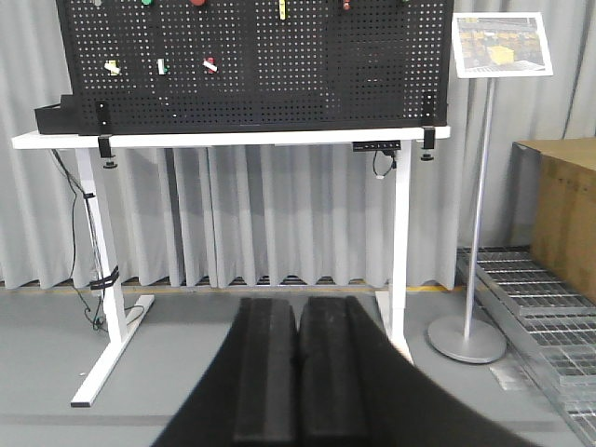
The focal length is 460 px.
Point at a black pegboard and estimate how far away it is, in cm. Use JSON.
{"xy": [328, 67], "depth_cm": 119.5}
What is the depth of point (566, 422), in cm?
134.6
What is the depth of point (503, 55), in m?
1.382
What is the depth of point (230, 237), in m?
2.102
